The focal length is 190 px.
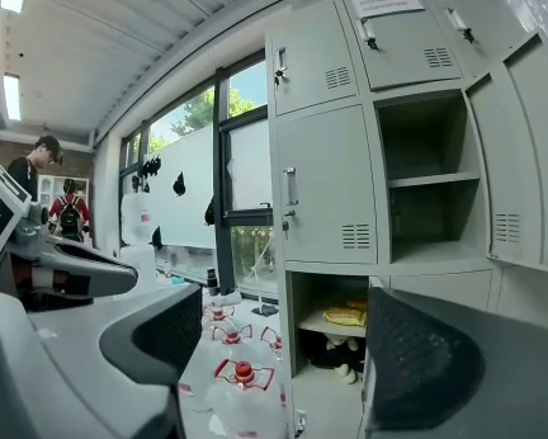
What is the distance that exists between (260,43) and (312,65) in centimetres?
135.0

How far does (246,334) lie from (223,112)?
5.660 feet

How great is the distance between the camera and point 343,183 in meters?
0.465

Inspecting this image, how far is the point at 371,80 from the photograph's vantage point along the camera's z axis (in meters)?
0.386

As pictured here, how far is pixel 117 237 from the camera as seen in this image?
282.5cm

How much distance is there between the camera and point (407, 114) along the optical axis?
478 mm

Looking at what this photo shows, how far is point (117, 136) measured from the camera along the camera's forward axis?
2.713m

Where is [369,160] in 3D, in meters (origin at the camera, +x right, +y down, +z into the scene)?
(0.238, -0.143, 0.426)

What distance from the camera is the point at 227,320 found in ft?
3.620

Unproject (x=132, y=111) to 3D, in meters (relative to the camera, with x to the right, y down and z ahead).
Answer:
(-2.003, -1.452, 2.078)

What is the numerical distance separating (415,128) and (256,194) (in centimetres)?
113.9

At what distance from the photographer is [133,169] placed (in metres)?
2.588

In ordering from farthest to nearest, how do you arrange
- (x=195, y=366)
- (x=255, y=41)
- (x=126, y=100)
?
1. (x=126, y=100)
2. (x=255, y=41)
3. (x=195, y=366)

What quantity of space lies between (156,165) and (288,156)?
2.387 metres

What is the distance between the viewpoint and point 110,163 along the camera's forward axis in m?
2.684

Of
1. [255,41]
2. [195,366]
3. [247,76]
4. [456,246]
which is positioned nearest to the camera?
[456,246]

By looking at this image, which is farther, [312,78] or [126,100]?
[126,100]

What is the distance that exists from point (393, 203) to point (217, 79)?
1880 mm

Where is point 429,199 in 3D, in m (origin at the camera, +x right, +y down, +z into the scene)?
(0.649, -0.067, 0.662)

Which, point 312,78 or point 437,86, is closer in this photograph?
point 437,86

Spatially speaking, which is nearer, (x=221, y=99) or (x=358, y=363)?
(x=358, y=363)

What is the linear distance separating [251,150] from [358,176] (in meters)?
1.204

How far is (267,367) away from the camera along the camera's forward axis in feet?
2.284
